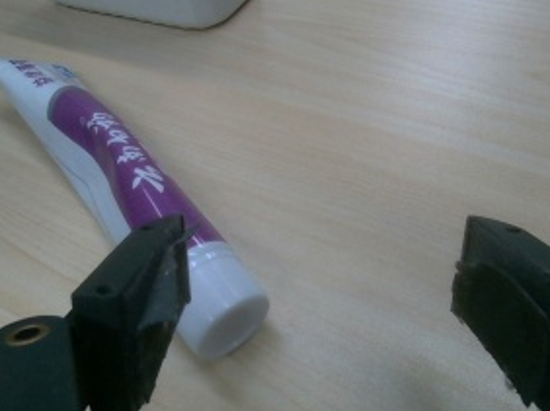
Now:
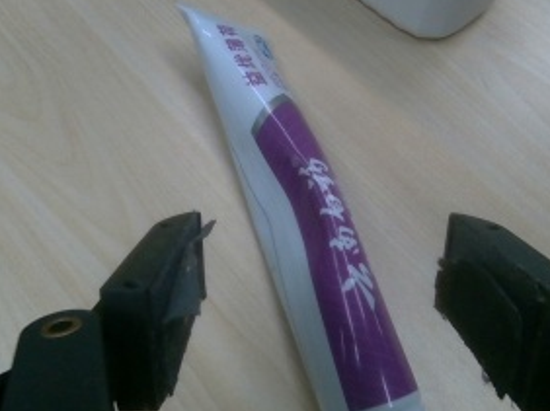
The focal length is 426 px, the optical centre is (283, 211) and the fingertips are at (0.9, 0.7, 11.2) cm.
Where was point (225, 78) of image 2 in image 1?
[18, 90]
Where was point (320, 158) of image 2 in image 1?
[104, 112]
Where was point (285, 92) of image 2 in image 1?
[74, 85]
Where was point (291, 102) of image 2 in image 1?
[79, 88]
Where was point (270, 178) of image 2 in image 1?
[73, 146]
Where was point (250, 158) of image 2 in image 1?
[56, 141]
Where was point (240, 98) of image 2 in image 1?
[33, 97]
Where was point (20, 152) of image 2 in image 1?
out of view
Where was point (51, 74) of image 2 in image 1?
out of view
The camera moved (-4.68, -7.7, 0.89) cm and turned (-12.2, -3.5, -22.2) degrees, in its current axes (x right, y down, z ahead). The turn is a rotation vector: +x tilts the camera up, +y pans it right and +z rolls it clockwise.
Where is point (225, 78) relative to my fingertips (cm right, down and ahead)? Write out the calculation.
Match in image 1: (18, 90)
Lens distortion: small
Without the rotation = (18, 90) rotated by (12.2, 3.5, 22.2) degrees = (112, -106)
Parallax in y = -106 - 78 = -184 px
Pixels from centre = -106 - 211 = -317 px
Depth = (focal length * move down - pixels from centre * move ahead) / parallax = (426 * (-7.7) - (-317) * 0.89) / (-184) = (-3280.2 - (-282.13)) / (-184) = -2998.07 / (-184) = 16.3 cm
Right of the camera = (x - centre x) * depth / focal length = (225 - 283) * 16.3 / 426 = -2.2 cm
Down from the camera = (y - centre y) * depth / focal length = (78 - 211) * 16.3 / 426 = -5.1 cm
From the fingertips = (right, down, depth) - fingertips = (-2.2, -5.1, 16.3) - (0.9, 0.7, 11.2) = (-3.1, -5.8, 5.1) cm
Would closing now pinch that exact spot? no
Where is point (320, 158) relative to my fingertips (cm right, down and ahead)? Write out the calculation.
Match in image 1: (104, 112)
Lens distortion: small
Without the rotation = (104, 112) rotated by (12.2, 3.5, 22.2) degrees = (190, -47)
Parallax in y = -47 - 158 = -205 px
Pixels from centre = -47 - 211 = -258 px
Depth = (focal length * move down - pixels from centre * move ahead) / parallax = (426 * (-7.7) - (-258) * 0.89) / (-205) = (-3280.2 - (-229.62)) / (-205) = -3050.58 / (-205) = 14.9 cm
Right of the camera = (x - centre x) * depth / focal length = (320 - 283) * 14.9 / 426 = 1.3 cm
Down from the camera = (y - centre y) * depth / focal length = (158 - 211) * 14.9 / 426 = -1.9 cm
From the fingertips = (right, down, depth) - fingertips = (1.3, -1.9, 14.9) - (0.9, 0.7, 11.2) = (0.4, -2.6, 3.7) cm
Would closing now pinch that exact spot? no
